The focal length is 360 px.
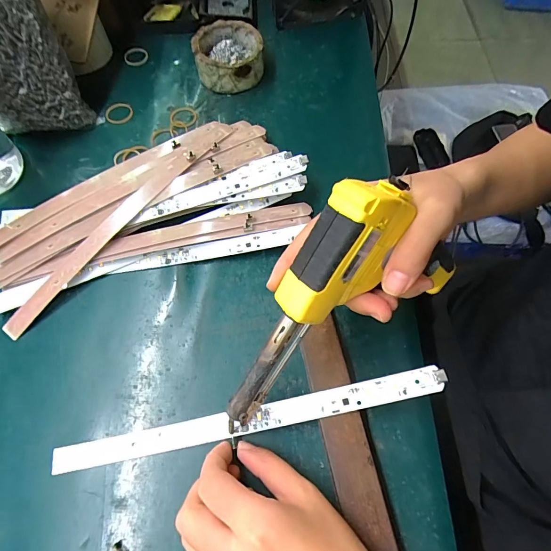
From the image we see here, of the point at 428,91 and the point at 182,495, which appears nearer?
the point at 182,495

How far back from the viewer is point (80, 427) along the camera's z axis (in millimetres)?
274

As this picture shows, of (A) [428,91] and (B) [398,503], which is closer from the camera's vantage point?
(B) [398,503]

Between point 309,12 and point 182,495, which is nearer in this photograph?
point 182,495

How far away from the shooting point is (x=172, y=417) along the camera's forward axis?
275 millimetres

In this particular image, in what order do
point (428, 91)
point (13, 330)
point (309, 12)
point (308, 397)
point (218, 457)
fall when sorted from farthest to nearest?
point (428, 91) → point (309, 12) → point (13, 330) → point (308, 397) → point (218, 457)

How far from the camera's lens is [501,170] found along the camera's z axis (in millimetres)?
274

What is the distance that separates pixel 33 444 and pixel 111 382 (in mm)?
67

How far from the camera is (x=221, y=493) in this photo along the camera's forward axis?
0.205 metres

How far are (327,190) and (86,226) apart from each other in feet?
0.763

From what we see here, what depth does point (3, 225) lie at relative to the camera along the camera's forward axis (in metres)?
0.337

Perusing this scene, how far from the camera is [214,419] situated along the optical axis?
0.268 m

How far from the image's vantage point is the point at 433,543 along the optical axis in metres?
0.235

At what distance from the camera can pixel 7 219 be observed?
13.36 inches

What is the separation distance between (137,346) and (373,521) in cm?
21.5

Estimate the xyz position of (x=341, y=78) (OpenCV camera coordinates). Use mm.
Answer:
(83, -247, 451)

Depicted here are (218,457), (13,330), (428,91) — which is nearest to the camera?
(218,457)

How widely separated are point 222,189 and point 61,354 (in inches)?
7.90

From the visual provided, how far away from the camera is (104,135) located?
16.59 inches

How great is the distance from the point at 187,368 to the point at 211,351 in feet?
0.075

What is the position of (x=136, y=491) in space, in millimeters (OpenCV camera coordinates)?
(-98, 154, 254)

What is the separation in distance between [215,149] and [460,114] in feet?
2.691

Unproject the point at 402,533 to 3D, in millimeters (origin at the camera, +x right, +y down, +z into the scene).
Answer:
(84, 171, 238)
